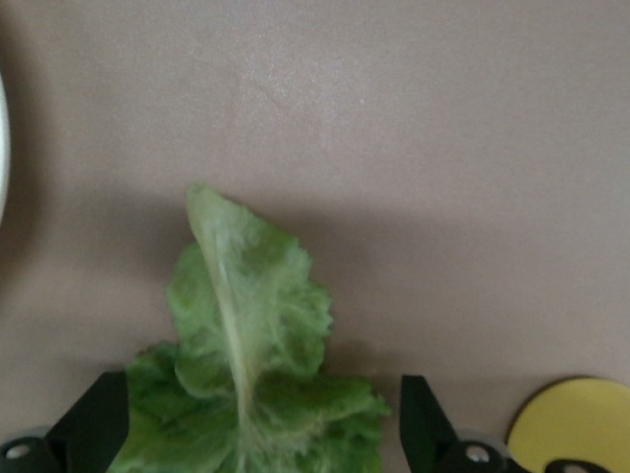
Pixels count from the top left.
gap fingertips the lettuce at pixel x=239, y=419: 2 centimetres
